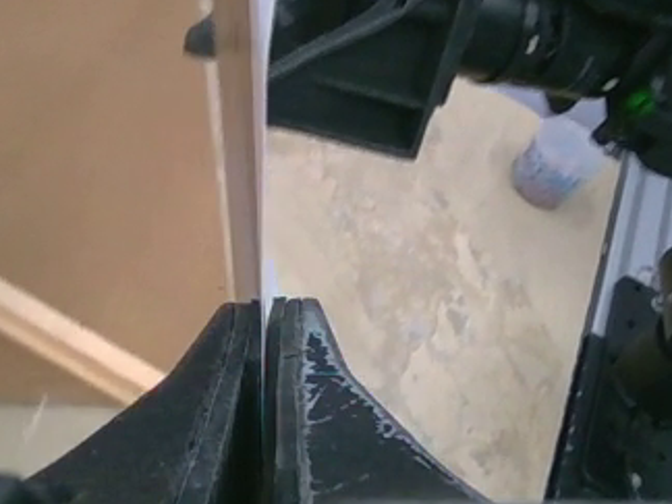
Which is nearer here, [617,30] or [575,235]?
[617,30]

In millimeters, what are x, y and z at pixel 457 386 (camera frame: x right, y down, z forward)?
(83, 91, 627)

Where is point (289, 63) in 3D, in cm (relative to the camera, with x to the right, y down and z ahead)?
(-1.9, -7.5, 34.8)

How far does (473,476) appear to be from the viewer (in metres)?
0.591

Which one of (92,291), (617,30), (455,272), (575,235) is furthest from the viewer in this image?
(575,235)

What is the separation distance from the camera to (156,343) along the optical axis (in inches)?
21.82

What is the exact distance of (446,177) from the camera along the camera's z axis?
745 mm

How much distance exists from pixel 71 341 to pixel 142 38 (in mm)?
292

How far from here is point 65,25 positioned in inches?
26.66

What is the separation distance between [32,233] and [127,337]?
9.2 centimetres

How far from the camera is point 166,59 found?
2.286 feet

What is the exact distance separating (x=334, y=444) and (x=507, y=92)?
0.793m

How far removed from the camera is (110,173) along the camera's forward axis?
2.011 feet

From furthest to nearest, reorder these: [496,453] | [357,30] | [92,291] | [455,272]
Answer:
1. [455,272]
2. [496,453]
3. [92,291]
4. [357,30]

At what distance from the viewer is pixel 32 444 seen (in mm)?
492

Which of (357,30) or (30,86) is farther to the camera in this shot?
(30,86)

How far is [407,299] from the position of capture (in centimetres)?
65.3

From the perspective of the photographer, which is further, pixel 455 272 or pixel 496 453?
pixel 455 272

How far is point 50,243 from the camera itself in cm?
56.4

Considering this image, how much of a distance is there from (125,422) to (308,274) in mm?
539

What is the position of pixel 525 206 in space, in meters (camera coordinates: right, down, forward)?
(0.160, -0.040, 0.760)

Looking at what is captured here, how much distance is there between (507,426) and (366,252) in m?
0.157

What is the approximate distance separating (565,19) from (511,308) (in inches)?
12.42
